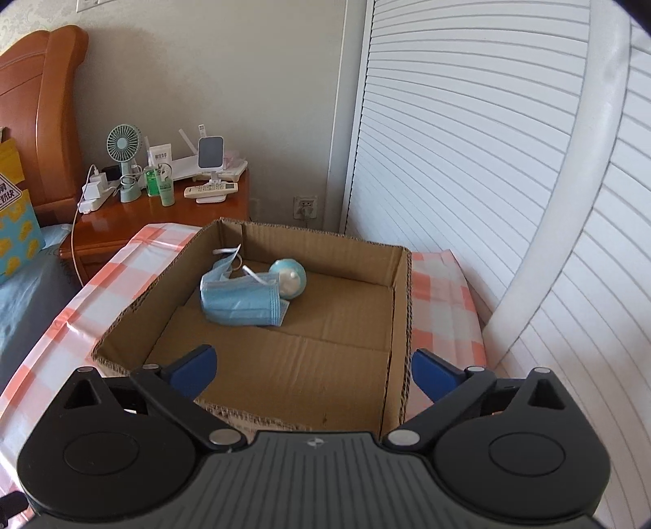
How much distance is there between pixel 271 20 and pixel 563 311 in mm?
965

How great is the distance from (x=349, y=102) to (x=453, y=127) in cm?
51.8

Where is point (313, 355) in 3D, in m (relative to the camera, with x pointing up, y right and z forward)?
(-0.077, -0.001, 0.300)

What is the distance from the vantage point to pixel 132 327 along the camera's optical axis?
25.1 cm

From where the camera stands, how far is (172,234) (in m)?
0.480

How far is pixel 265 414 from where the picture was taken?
0.800 ft

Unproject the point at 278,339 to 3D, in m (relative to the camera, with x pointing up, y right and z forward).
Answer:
(-0.063, -0.038, 0.312)

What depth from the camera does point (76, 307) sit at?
12.99 inches

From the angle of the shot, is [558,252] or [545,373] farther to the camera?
[558,252]

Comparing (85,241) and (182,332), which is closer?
(182,332)

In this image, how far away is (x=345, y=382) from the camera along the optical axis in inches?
10.83

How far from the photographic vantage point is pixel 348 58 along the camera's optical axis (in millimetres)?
741

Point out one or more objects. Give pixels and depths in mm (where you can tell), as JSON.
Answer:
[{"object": "small blue-and-white plush toy", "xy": [291, 279], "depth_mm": 333}, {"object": "cardboard box", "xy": [401, 309]}, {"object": "blue face mask", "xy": [240, 299], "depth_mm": 310}]

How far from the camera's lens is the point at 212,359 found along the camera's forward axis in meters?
0.122

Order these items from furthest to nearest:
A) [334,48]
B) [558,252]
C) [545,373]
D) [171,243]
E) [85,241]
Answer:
[334,48] > [85,241] > [171,243] > [558,252] > [545,373]

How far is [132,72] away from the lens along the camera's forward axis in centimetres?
63.1

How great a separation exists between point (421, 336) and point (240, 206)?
1.710 ft

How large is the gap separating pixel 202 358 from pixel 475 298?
0.435 m
